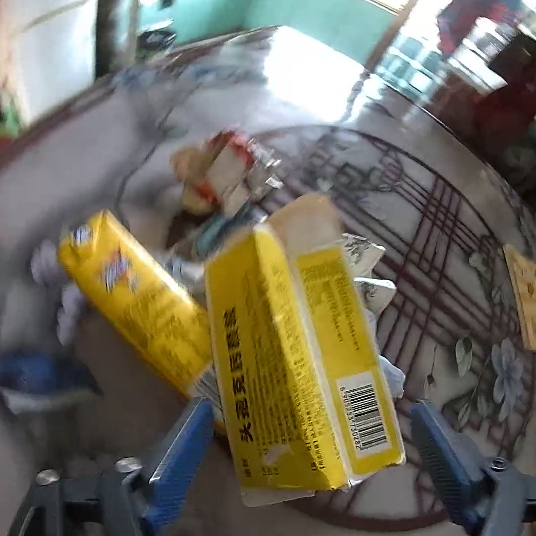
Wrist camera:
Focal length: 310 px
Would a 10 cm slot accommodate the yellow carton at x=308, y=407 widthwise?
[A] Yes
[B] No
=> [A] Yes
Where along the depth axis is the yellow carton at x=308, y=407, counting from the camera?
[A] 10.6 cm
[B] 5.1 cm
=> [A] 10.6 cm
